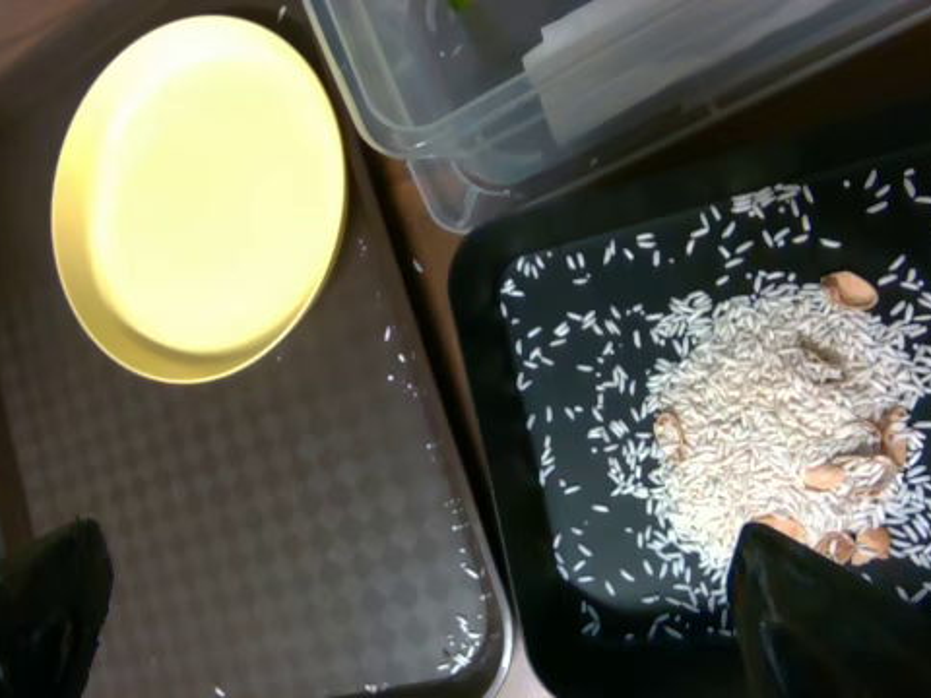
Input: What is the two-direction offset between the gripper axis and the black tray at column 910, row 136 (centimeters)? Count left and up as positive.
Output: (-17.2, 4.8)
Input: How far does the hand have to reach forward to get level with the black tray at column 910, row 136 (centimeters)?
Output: 15.6
